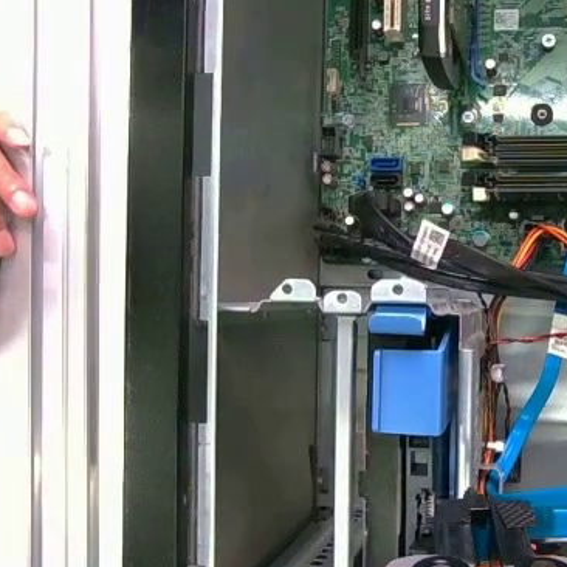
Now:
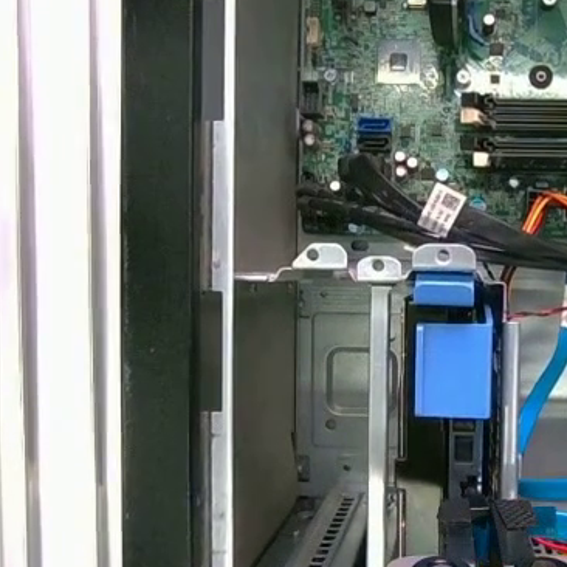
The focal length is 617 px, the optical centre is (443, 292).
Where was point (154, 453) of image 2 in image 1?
[149, 456]
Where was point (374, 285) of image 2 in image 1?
[340, 316]
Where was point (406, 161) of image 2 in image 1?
[414, 197]
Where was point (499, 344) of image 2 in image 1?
[456, 369]
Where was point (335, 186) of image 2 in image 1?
[349, 221]
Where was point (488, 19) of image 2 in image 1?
[489, 63]
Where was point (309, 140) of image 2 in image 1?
[326, 179]
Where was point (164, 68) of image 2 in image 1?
[162, 135]
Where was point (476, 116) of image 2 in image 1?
[476, 154]
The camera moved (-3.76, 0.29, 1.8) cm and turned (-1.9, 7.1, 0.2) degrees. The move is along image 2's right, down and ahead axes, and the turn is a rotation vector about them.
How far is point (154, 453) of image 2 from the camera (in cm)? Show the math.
Same point in image 1: (149, 456)
Lens distortion: small
Without the rotation = (149, 456) rotated by (1.9, -7.1, -0.2) degrees = (52, 446)
Shift in x = 52 - 154 = -102 px
Pixels from centre = 52 - 443 = -391 px
Depth = (focal length · move right - pixels from centre · move ahead) / shift = (617 · (-3.76) - (-391) · 1.8) / (-102) = (-2319.92 - (-703.8)) / (-102) = -1616.12 / (-102) = 15.8 cm
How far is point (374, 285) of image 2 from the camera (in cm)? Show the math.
Same point in image 1: (340, 316)
Lens distortion: small
Without the rotation = (340, 316) rotated by (1.9, -7.1, -0.2) degrees = (259, 296)
Shift in x = 259 - 374 = -115 px
Pixels from centre = 259 - 443 = -184 px
Depth = (focal length · move right - pixels from centre · move ahead) / shift = (617 · (-3.76) - (-184) · 1.8) / (-115) = (-2319.92 - (-331.2)) / (-115) = -1988.72 / (-115) = 17.3 cm
